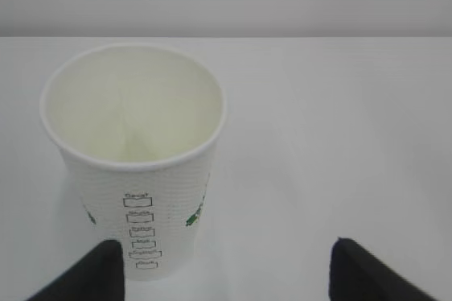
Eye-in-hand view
The white paper cup seen at [145, 205] has a depth from the camera of 6.8 in.
The side of the gripper that the white paper cup seen at [145, 205] is on is the left.
